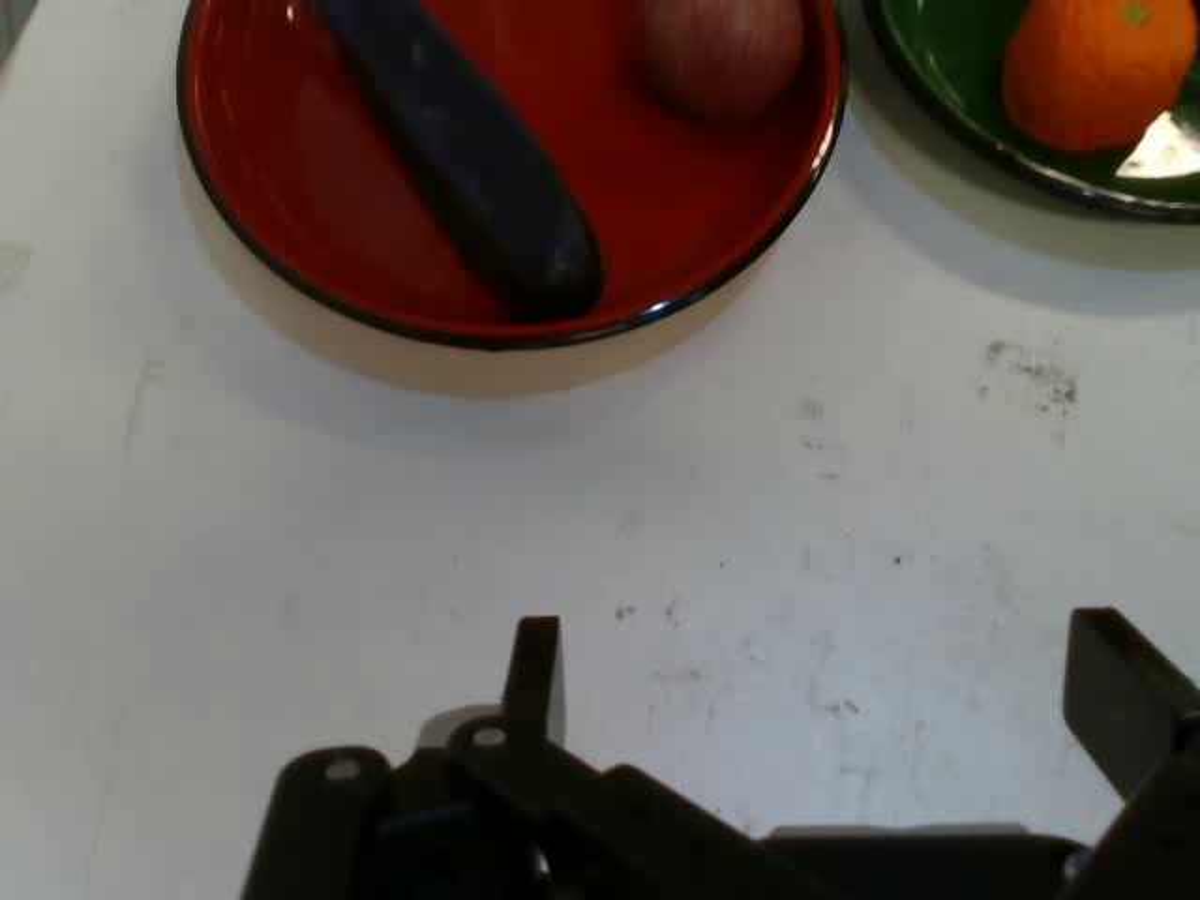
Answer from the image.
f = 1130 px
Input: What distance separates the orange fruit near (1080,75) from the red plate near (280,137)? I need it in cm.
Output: 30.0 cm
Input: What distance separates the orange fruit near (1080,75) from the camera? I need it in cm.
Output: 41.6 cm
